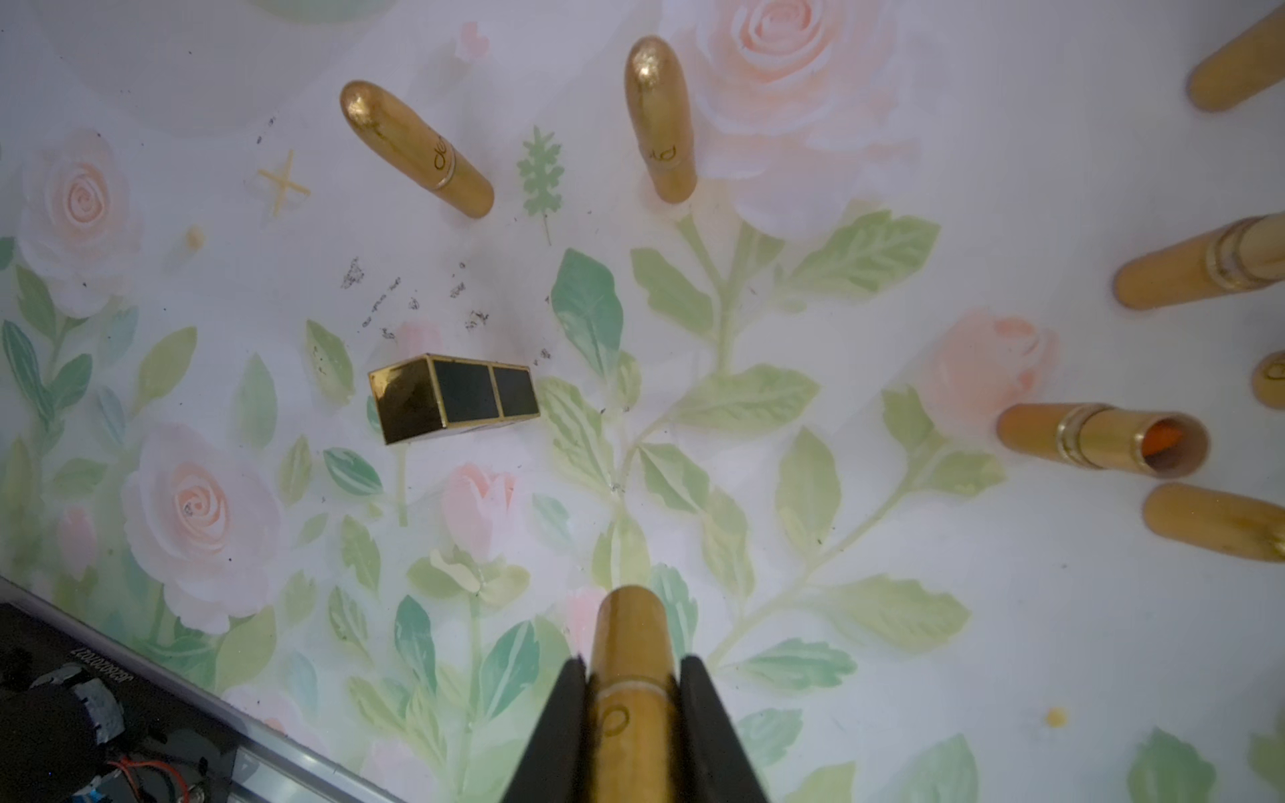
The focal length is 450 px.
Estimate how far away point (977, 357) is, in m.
0.18
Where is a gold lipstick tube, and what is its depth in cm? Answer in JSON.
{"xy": [381, 118], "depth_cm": 14.5}
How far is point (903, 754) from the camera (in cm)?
19.1
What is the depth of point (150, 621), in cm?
27.1
